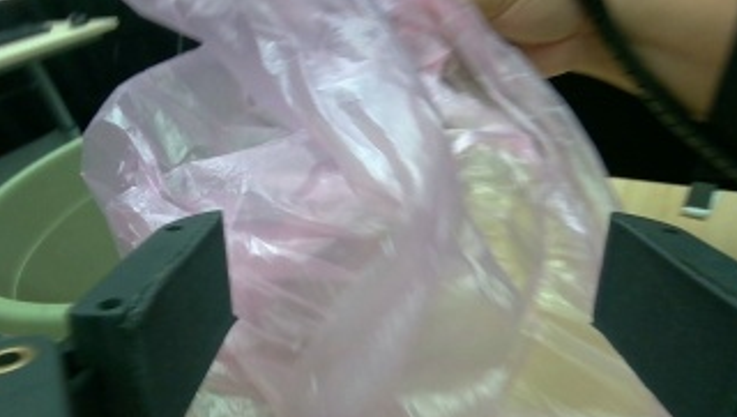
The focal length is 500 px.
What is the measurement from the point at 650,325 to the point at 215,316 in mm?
78

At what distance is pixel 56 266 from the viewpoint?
0.872ft

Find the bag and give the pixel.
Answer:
(392,245)

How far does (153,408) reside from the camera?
7.0 cm

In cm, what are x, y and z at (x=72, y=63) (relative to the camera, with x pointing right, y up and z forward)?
(-113.2, 55.4, 194.2)

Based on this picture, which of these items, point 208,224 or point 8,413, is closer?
point 8,413

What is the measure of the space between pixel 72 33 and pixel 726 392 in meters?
1.851

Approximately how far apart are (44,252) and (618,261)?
27.6 centimetres

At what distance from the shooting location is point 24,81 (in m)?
1.786

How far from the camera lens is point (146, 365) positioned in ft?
0.224

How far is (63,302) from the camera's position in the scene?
0.258 m

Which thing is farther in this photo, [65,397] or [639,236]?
[639,236]

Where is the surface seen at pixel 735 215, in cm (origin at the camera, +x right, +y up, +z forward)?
(32.3, -0.6, 43.3)

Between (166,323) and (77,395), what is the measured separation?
0.59 inches

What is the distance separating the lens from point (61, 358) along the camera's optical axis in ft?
0.213

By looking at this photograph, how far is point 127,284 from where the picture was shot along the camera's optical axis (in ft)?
0.240

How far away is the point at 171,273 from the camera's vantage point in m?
0.077
